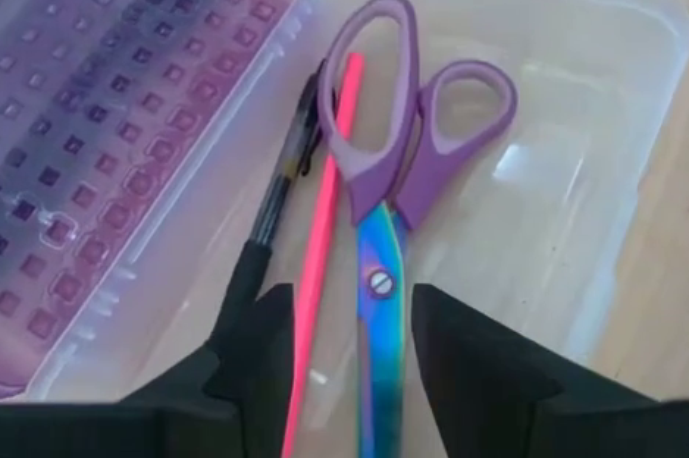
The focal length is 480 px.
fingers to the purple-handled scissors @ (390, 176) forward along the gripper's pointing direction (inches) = 2.7
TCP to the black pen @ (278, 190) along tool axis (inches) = 3.2
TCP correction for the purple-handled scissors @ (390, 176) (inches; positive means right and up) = [+0.7, +0.5]
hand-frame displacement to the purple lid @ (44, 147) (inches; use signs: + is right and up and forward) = [-4.9, +0.7, +4.1]
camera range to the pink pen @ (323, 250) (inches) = 6.7
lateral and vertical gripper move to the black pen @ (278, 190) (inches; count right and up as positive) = [-0.9, +0.2]
